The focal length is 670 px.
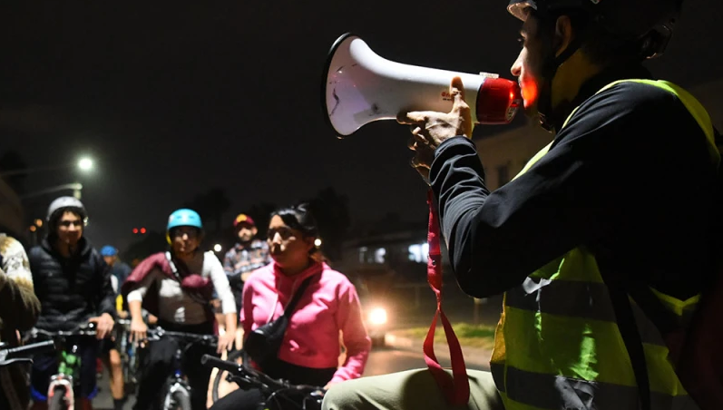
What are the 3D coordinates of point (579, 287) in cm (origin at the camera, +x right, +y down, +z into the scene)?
(45, 17, 142)

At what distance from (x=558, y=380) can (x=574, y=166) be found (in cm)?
45

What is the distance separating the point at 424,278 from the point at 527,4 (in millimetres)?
35653

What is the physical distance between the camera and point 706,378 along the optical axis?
4.19 ft

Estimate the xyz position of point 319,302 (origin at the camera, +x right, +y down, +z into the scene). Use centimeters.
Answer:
(-24, 56, 381)

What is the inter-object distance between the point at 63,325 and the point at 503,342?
478 cm

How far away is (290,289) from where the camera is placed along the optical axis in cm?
394

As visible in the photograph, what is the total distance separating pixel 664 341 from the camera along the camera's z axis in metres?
1.36

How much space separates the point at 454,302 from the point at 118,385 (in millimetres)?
24395

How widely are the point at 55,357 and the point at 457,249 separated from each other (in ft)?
15.8

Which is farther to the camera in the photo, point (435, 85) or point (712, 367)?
point (435, 85)

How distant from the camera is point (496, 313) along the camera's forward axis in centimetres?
2359

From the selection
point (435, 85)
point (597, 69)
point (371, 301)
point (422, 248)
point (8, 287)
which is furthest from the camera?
point (422, 248)

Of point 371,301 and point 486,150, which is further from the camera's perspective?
point 486,150

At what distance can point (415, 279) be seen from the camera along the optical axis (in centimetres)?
3689

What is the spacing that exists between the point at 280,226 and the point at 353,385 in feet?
7.17

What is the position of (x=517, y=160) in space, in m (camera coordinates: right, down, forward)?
(9.40, -2.69, 41.46)

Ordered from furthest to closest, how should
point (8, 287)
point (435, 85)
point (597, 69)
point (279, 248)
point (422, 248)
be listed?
point (422, 248), point (279, 248), point (8, 287), point (435, 85), point (597, 69)

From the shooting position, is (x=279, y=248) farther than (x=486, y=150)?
No

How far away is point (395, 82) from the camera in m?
1.93

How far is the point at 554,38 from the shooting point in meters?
1.63

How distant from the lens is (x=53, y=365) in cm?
519

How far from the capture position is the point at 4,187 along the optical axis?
6487cm
